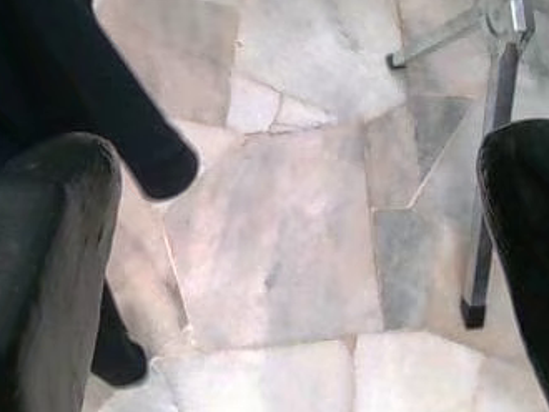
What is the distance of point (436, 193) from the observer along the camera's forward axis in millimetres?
961

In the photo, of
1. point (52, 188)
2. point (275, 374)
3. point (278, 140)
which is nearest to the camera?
point (52, 188)

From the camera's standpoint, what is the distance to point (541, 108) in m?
1.040

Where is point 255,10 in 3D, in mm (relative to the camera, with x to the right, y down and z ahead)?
(-33, -330, 1126)

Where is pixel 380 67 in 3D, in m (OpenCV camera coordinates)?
(0.164, -0.219, 1.071)

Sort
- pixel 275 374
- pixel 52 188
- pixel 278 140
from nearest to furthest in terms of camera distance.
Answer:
pixel 52 188, pixel 275 374, pixel 278 140

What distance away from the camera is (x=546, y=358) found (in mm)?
86

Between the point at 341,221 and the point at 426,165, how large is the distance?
0.514 feet

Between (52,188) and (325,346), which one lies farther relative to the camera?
(325,346)

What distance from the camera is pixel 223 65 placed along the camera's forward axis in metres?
1.061

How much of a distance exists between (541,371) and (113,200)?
6.0cm

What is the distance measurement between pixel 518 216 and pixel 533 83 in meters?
1.057

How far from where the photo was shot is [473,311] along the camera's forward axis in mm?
857

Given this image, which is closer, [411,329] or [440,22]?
[411,329]

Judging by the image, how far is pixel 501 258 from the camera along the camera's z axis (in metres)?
0.096

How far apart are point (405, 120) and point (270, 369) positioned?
428 mm

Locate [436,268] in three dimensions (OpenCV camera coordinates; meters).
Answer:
(0.208, 0.080, 0.904)

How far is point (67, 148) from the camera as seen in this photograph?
84mm

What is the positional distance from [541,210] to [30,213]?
60 mm

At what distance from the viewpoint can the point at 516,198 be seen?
91 millimetres

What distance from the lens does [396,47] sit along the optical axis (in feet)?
3.590

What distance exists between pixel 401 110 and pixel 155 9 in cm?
44.5
